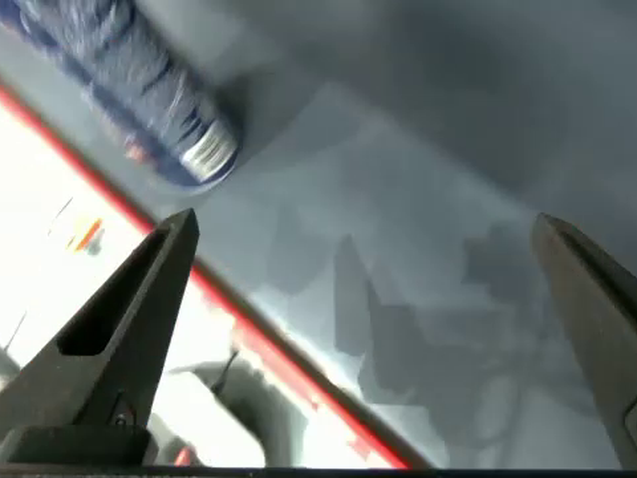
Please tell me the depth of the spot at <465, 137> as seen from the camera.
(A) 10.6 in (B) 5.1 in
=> (A) 10.6 in
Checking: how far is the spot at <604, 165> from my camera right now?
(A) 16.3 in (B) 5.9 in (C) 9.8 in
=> (C) 9.8 in
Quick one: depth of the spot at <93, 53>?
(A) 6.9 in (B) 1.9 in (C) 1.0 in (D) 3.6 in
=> (A) 6.9 in
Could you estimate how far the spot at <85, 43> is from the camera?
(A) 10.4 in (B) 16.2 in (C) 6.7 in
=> (C) 6.7 in
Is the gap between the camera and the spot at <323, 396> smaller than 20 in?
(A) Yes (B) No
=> (A) Yes
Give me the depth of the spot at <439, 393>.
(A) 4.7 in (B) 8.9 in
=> (B) 8.9 in
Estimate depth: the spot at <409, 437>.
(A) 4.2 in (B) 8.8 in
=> (B) 8.8 in
